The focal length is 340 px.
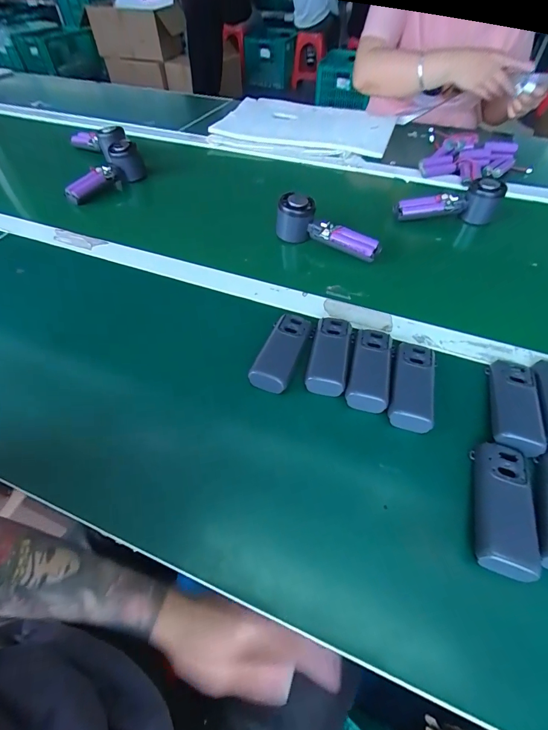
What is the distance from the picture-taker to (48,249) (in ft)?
1.72

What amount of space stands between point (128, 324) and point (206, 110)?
69.2 centimetres

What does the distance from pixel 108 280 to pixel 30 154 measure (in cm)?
78.8

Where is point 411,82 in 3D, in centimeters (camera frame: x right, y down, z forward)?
(34.7, -71.1, 86.5)

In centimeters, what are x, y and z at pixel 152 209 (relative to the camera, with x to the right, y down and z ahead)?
(-24.9, -32.0, 70.7)

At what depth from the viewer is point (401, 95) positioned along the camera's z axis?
34.76 inches

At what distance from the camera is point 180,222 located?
765mm

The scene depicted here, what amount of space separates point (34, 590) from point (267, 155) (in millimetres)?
800

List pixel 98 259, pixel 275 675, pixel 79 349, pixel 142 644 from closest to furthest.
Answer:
pixel 275 675
pixel 142 644
pixel 98 259
pixel 79 349

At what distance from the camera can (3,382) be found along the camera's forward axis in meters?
0.64

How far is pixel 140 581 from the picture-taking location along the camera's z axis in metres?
0.35

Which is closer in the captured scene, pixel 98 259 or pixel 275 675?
pixel 275 675

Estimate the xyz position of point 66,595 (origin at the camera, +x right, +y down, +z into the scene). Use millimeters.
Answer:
(-194, 215, 320)

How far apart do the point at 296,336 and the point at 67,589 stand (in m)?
0.33

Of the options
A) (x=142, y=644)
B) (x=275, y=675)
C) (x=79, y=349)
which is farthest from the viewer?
(x=79, y=349)

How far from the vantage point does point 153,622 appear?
33.0 cm

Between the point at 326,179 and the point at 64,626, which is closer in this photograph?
the point at 64,626

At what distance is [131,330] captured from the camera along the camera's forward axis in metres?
0.59

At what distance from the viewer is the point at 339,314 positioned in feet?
1.43

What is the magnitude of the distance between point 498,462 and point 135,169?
2.373ft

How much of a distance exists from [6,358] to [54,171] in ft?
2.19

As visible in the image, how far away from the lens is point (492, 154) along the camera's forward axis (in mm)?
667
